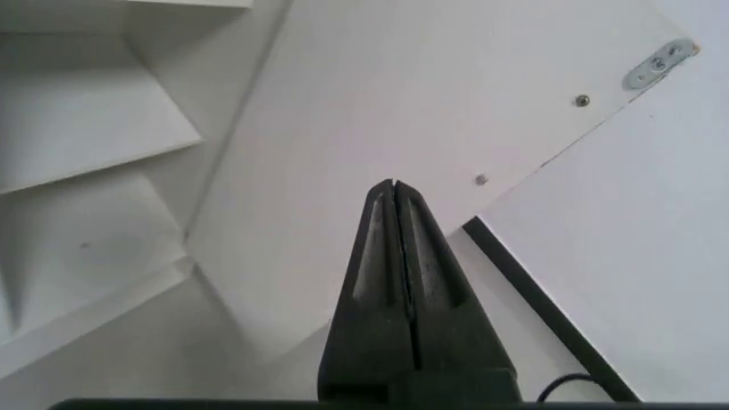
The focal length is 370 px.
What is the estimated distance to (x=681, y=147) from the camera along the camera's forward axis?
1.07 metres

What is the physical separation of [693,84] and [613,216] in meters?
0.44

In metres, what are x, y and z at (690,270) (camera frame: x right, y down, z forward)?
(1.052, 0.201, 1.169)

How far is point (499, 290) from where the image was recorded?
1389 millimetres

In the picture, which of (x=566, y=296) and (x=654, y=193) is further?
(x=566, y=296)

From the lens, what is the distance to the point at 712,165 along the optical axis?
3.439ft

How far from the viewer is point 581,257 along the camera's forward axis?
132.8 cm

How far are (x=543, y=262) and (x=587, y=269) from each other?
0.476 ft

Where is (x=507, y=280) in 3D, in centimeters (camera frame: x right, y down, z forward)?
(57.6, 29.0, 147.5)

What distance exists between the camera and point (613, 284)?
4.279 feet

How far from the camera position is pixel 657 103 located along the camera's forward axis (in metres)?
1.06

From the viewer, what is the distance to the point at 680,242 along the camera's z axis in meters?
1.16

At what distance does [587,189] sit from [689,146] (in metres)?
0.29

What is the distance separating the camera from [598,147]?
3.840ft

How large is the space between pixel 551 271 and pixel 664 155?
537 mm

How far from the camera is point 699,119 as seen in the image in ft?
3.36

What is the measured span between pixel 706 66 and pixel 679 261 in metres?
0.59

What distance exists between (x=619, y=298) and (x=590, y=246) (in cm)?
21.2

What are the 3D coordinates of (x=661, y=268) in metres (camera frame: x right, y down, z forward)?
(0.989, 0.200, 1.209)
